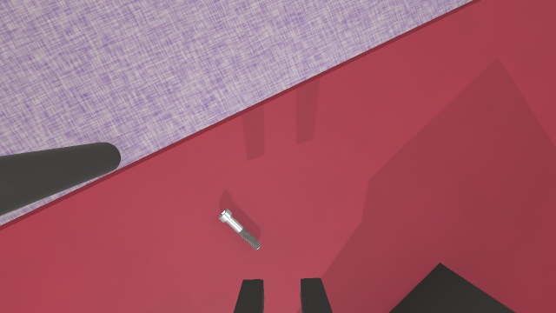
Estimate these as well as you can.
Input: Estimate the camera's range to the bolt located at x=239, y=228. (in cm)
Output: 14 centimeters.
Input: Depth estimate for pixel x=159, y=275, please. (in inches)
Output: 5 inches.
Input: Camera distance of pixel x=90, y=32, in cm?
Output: 77 centimeters.
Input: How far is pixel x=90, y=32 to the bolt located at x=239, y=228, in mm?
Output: 886 millimeters.
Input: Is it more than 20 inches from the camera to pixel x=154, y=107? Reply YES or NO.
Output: YES.
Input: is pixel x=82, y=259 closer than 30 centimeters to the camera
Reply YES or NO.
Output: YES.
